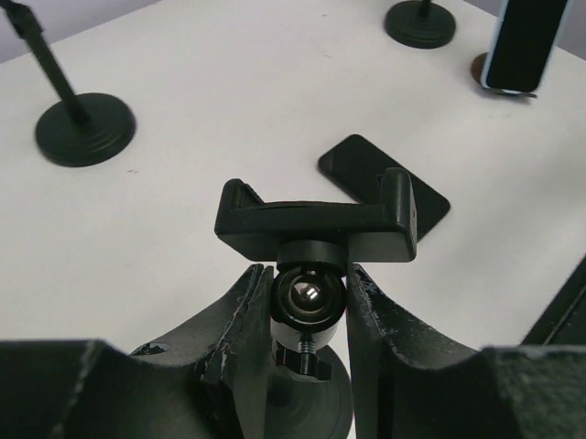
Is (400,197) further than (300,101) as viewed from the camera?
No

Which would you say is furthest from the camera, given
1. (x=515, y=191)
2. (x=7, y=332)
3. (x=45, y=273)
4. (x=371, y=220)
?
(x=515, y=191)

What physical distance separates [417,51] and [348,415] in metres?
0.513

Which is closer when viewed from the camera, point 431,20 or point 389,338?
point 389,338

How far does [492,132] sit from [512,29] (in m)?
0.128

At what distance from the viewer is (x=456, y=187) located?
44.0 cm

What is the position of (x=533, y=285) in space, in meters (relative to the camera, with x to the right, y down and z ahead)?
(0.235, 0.065, 0.373)

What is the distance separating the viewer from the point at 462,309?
0.360 m

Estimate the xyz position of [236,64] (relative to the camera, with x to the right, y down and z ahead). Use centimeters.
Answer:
(-8.0, -22.0, 57.4)

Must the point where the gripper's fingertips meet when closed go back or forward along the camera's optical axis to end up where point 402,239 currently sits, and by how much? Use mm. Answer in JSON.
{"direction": "back", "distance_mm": 19}

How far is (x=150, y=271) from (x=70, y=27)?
467 mm

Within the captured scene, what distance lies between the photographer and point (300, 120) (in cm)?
50.6

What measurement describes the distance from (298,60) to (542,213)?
38.1 cm

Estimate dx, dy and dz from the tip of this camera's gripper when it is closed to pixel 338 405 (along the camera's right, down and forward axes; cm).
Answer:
(3.0, 12.9, 16.7)

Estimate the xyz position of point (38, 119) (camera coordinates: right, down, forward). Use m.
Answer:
(-0.309, -0.122, 0.497)

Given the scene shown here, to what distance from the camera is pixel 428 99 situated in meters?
0.527

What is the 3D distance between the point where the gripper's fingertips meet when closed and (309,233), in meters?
0.023

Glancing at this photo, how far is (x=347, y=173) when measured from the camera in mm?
447

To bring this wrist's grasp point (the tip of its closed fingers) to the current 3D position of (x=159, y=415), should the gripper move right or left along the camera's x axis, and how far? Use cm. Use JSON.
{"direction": "left", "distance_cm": 2.2}

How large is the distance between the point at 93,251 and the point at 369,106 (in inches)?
14.44

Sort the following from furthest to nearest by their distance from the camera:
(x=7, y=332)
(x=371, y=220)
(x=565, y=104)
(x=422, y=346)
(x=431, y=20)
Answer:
(x=431, y=20)
(x=565, y=104)
(x=7, y=332)
(x=371, y=220)
(x=422, y=346)

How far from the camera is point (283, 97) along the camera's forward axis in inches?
20.91

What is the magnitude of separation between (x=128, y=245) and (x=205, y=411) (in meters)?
0.387

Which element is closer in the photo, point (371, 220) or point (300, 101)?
point (371, 220)

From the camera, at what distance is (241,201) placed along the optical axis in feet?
0.489

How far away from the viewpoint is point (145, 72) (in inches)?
22.29

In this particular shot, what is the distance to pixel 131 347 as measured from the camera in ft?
1.150
